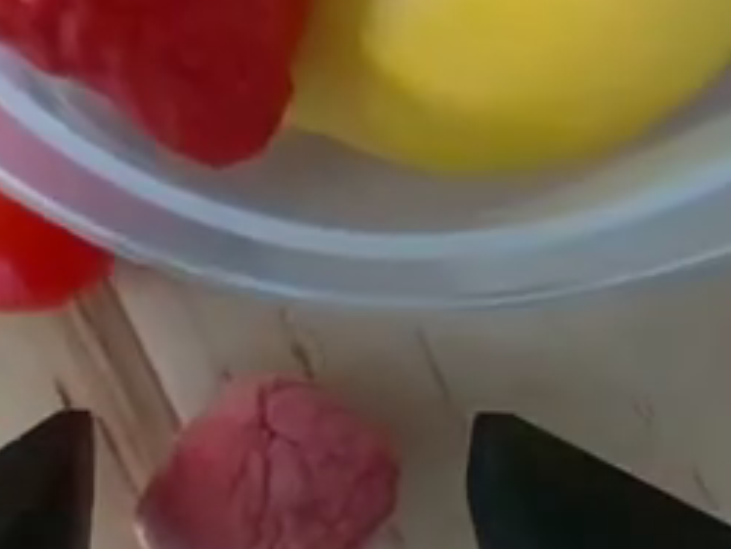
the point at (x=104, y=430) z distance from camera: 4.6 inches
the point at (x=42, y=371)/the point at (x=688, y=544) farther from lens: The point at (x=42, y=371)
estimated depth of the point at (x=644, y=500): 3.4 inches
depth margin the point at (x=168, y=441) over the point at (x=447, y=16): 1.5 inches
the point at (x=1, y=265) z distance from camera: 4.0 inches
